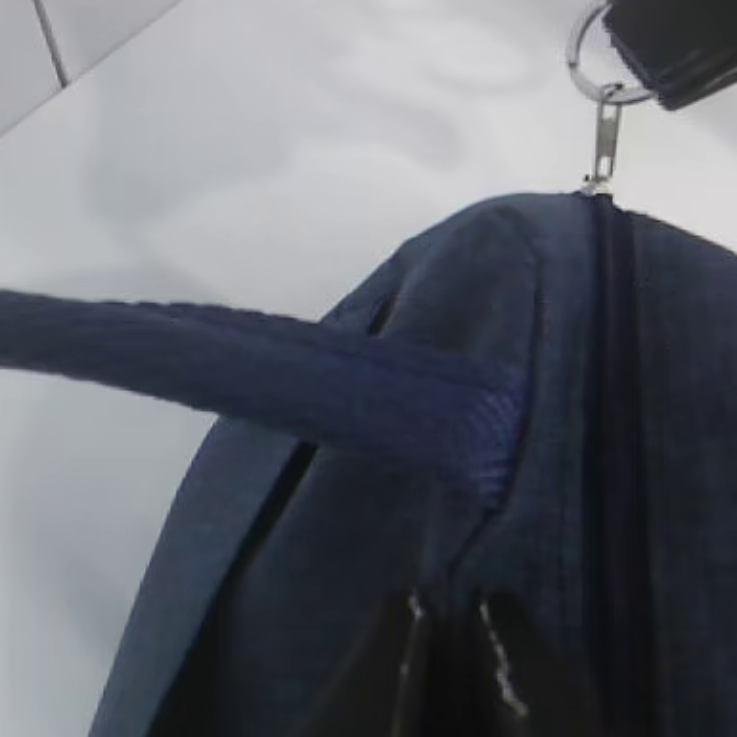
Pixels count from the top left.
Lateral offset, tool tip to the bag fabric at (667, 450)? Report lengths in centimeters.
3.1 right
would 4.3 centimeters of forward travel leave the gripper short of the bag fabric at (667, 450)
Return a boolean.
false
